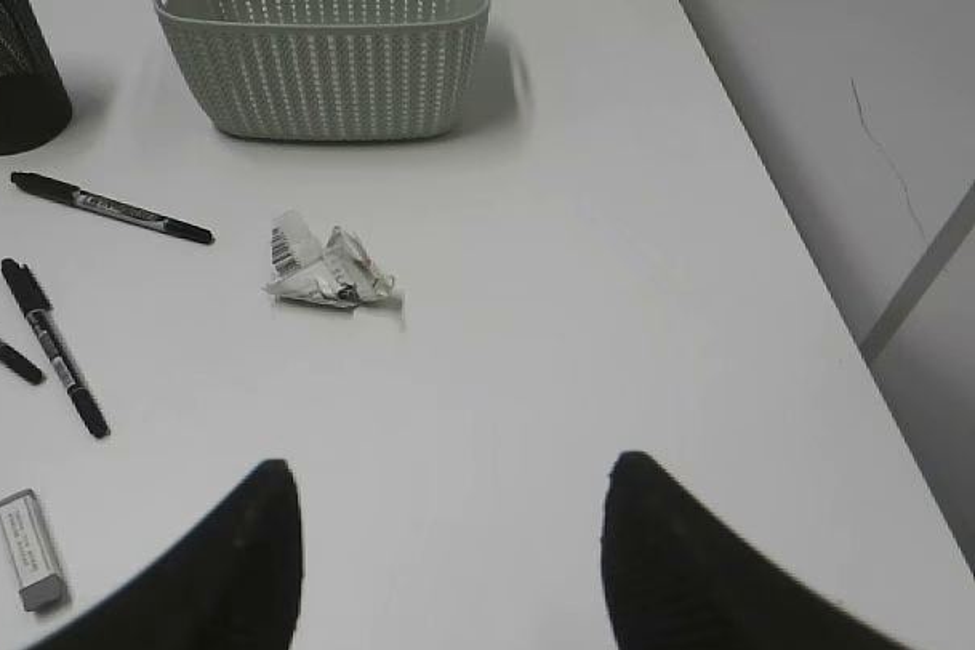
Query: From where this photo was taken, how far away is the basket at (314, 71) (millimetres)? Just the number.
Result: 467
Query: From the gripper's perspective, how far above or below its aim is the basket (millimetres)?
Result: up by 32
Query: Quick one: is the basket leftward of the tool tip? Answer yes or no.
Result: Yes
